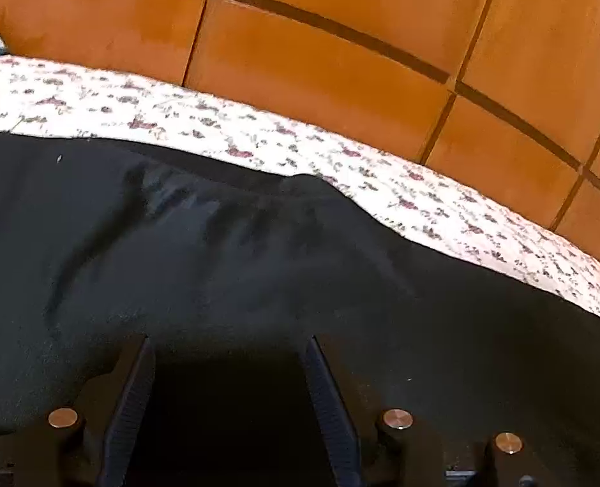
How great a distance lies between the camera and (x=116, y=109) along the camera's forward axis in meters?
0.35

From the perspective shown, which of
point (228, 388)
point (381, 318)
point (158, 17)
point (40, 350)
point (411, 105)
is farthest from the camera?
point (411, 105)

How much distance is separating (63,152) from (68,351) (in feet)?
0.40

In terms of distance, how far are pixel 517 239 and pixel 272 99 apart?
0.41m

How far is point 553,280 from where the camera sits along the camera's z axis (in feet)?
1.40

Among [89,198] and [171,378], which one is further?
[89,198]

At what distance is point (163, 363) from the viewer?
5.25 inches

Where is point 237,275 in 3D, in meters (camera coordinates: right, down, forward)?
(-0.030, 0.015, 0.186)

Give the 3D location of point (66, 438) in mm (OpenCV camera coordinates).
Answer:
(-45, 41, 62)

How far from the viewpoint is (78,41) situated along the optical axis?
468 mm

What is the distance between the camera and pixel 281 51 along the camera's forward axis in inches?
20.54

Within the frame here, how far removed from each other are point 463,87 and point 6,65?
26.66 inches

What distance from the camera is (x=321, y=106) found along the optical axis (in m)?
0.57

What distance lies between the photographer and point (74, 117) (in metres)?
0.31

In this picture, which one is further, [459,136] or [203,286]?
[459,136]

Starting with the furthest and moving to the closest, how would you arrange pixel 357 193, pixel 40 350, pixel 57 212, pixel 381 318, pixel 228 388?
pixel 357 193 → pixel 381 318 → pixel 57 212 → pixel 228 388 → pixel 40 350

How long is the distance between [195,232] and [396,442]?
0.15 meters

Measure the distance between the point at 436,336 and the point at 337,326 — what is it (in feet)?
0.21

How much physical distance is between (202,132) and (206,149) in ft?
0.14

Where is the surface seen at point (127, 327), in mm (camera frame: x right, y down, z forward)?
(-65, 33, 137)

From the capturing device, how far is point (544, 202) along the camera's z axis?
0.69 m

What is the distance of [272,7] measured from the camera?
485 millimetres
